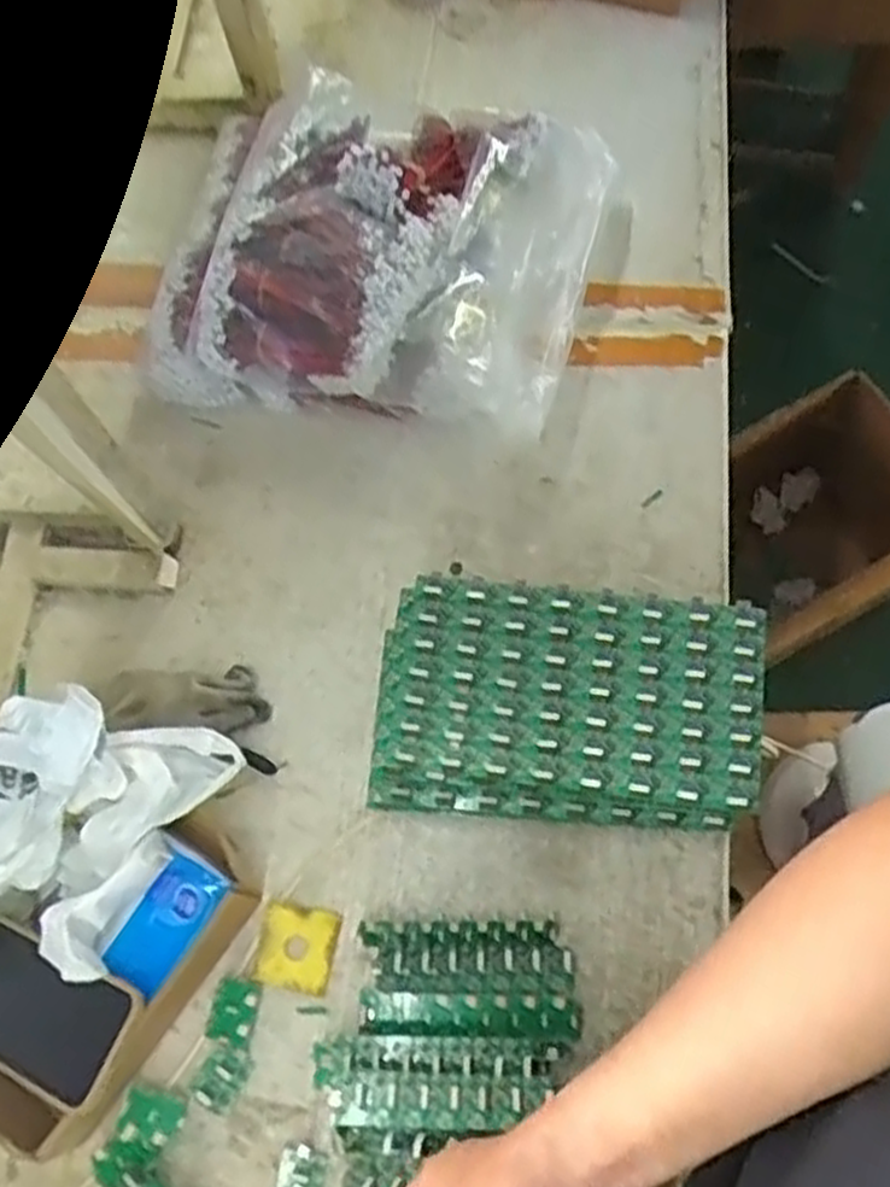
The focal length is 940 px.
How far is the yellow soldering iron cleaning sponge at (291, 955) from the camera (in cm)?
68.2
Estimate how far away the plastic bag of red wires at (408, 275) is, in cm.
83.7
